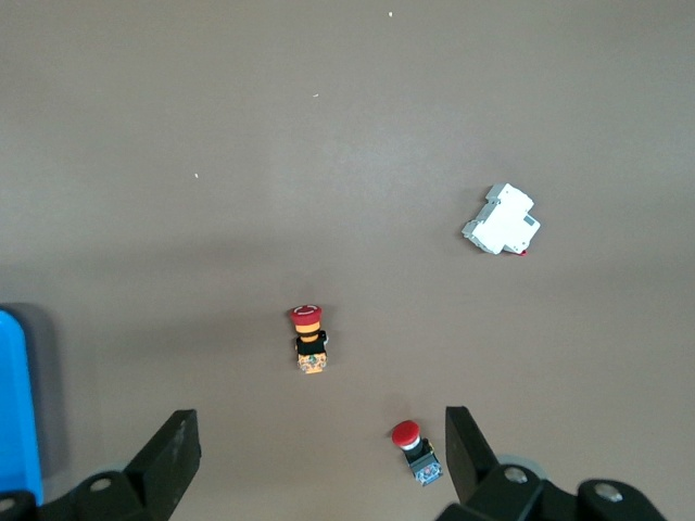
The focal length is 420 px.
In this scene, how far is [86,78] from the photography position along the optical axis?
45.7 centimetres

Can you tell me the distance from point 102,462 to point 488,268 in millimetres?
544

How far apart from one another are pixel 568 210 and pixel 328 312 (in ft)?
1.106

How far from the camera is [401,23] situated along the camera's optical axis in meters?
0.487

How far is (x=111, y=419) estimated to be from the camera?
0.512 m

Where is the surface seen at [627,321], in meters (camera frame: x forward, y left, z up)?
(0.574, -0.383, -0.082)

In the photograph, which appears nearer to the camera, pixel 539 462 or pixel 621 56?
pixel 621 56

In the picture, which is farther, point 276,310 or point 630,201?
point 630,201

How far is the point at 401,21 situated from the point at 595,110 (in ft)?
0.886

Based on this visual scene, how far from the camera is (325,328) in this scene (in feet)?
1.729

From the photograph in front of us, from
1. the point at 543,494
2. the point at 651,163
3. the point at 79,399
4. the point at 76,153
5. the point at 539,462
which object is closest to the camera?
the point at 543,494

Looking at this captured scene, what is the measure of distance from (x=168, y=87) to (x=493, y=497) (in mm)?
508

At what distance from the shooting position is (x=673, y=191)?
555mm

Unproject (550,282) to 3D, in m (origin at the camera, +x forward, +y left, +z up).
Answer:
(0.554, -0.265, -0.027)

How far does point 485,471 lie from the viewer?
0.368ft

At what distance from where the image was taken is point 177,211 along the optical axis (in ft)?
1.600

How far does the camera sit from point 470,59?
19.76 inches

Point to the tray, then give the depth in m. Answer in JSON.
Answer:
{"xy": [17, 402], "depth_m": 0.466}
